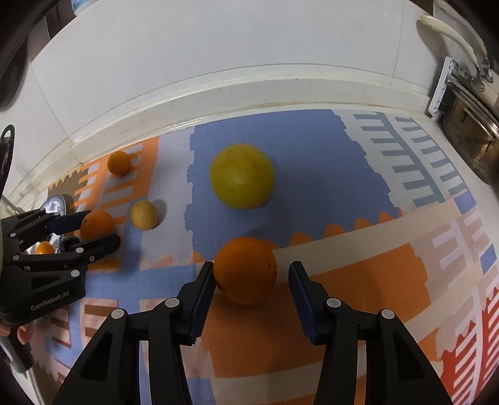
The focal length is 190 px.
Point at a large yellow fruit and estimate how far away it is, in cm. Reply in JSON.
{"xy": [241, 175], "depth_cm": 12.5}
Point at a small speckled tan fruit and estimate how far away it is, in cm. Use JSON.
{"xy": [144, 215], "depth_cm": 14.2}
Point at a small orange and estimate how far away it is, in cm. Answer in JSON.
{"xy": [119, 162], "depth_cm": 18.3}
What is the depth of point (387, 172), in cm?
16.6
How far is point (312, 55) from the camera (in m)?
0.191
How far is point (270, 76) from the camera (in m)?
0.209
